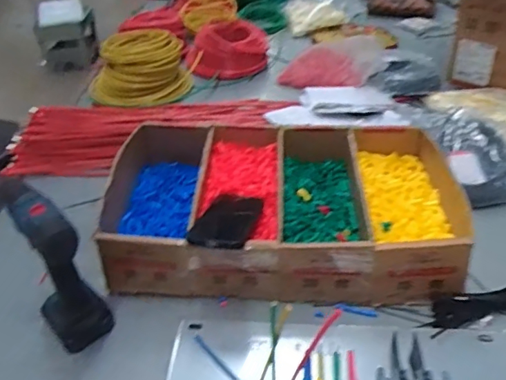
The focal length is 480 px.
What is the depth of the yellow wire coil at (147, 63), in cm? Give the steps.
Edge pixels: (90, 83), (193, 83)
Physical span ~ 26.9 cm
Span in the image = 193 - 90 = 103 px
Depth = focal length * physical span / span in the image = 480 * 26.9 / 103 = 125.4 cm
